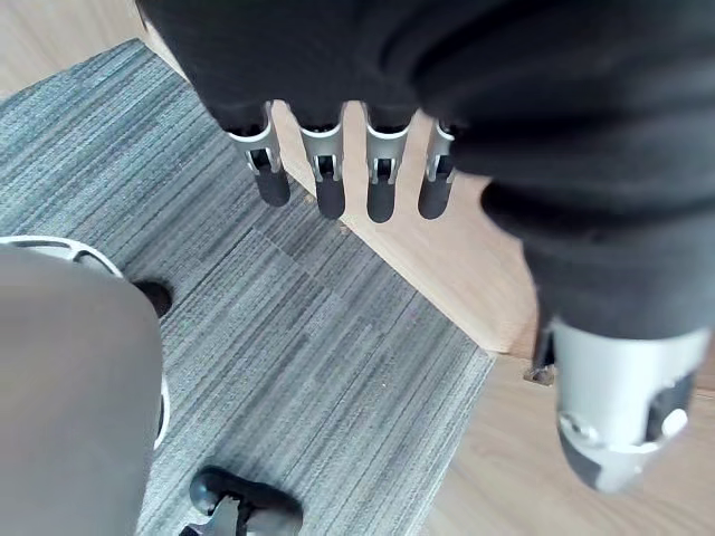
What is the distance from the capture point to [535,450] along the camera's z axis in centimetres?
50.1

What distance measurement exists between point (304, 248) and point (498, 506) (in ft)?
1.679

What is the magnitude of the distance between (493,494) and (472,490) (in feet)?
0.158

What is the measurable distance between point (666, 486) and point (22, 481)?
1.713ft

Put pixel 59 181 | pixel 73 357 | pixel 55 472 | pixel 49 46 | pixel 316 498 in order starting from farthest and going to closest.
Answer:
pixel 316 498 → pixel 59 181 → pixel 49 46 → pixel 73 357 → pixel 55 472

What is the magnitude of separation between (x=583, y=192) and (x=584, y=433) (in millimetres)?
50

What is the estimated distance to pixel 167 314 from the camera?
1.725ft

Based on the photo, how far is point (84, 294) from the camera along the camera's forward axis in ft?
0.552

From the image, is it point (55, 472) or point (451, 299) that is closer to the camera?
point (55, 472)

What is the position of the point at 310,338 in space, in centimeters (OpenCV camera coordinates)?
(-10.3, 10.9, 59.5)

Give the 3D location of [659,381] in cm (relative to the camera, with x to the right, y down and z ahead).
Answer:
(4.6, 1.7, 5.4)

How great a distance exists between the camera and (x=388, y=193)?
6.22 inches

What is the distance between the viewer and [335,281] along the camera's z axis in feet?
2.036

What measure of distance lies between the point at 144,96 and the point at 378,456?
28.60 inches

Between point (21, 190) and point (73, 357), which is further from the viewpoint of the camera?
point (21, 190)

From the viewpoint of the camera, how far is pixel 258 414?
555 mm

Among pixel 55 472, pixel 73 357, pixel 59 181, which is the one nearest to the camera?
pixel 55 472

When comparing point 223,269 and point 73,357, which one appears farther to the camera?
point 223,269

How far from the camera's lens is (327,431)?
59.0 cm

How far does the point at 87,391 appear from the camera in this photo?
0.145 meters

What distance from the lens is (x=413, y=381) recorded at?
65.3cm

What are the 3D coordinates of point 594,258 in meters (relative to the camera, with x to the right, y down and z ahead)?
(0.029, -0.002, 0.043)

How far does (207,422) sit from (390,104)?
591 mm
